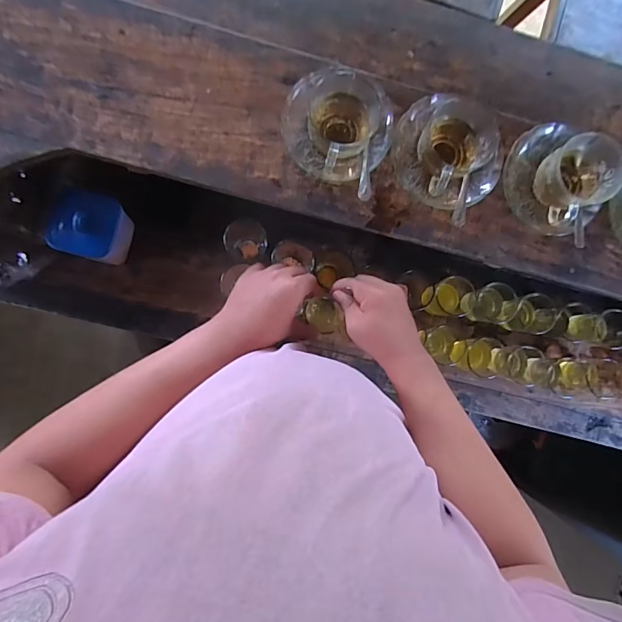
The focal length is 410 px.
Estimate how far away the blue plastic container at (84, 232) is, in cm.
59.2
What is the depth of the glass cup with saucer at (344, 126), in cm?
50.7
